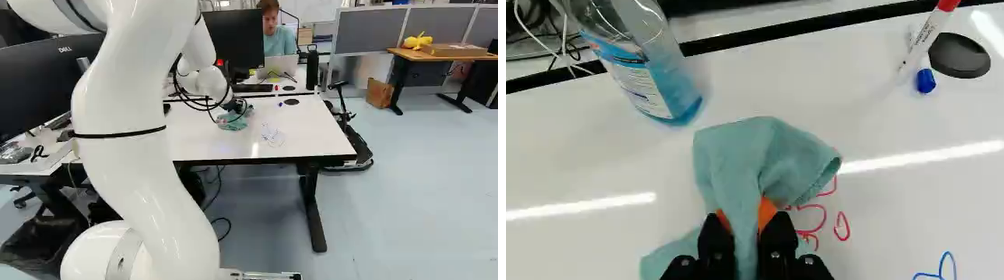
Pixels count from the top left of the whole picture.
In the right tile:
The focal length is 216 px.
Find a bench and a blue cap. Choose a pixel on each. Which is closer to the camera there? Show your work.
Bench: at (556, 278), depth ≈ 22.0 cm
Blue cap: at (925, 82), depth ≈ 25.8 cm
Depths: 22.0 < 25.8
Closer: bench
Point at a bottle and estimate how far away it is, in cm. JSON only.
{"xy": [632, 58], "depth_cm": 19.2}
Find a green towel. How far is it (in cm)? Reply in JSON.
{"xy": [751, 156], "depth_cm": 14.6}
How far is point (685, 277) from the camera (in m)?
0.116
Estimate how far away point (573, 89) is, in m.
0.332
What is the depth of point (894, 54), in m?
0.299
